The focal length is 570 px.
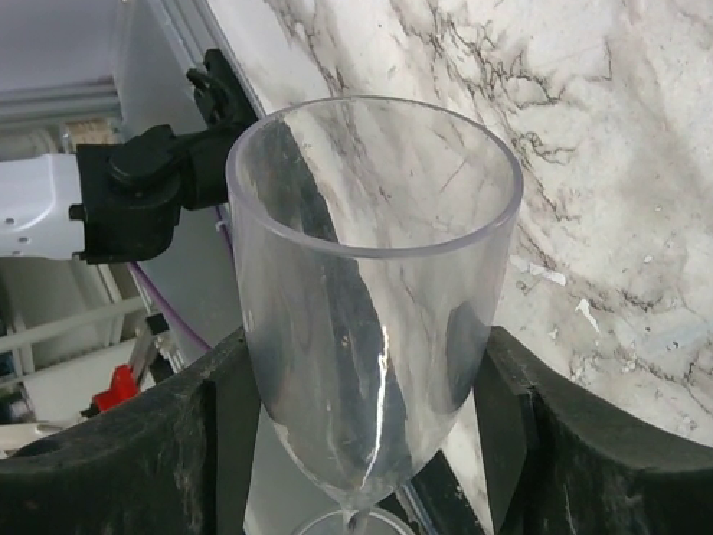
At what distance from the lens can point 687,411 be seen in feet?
0.798

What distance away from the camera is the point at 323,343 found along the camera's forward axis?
9.9cm

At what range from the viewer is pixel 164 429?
3.28 inches

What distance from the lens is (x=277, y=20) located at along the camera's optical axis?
414 mm

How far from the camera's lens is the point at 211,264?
65.5 cm

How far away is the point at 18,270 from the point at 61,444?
7.094 ft

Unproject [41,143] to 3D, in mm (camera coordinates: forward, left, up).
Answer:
(743, 400, 157)

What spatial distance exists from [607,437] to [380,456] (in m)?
0.059

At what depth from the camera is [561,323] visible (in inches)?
11.28

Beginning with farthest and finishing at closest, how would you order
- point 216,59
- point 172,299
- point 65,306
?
1. point 65,306
2. point 172,299
3. point 216,59

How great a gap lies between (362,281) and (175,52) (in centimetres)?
55.6

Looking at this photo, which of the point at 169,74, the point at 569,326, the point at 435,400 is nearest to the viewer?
the point at 435,400

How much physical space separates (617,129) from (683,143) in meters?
0.029

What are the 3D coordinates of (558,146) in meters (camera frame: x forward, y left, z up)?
(0.258, -0.094, 0.056)

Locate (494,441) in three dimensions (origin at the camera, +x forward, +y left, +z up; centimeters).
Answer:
(11.5, -2.8, -3.6)

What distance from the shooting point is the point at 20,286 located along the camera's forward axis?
6.392ft

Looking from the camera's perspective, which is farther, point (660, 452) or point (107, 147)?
point (107, 147)

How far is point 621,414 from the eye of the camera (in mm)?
84

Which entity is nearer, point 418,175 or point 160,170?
point 418,175

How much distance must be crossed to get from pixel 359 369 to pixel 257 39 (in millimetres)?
400

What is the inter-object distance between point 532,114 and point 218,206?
394mm

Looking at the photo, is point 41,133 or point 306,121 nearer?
point 306,121

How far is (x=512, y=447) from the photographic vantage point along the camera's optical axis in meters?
0.099
